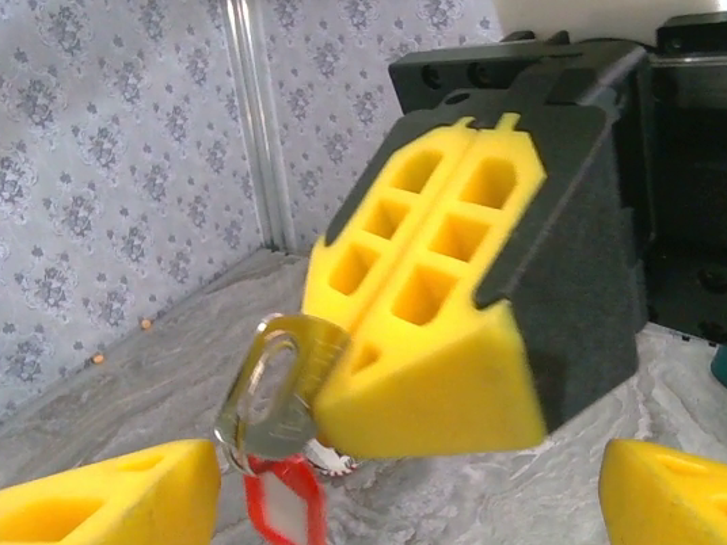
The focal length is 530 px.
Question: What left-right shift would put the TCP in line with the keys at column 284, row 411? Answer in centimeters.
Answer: left by 2.0 cm

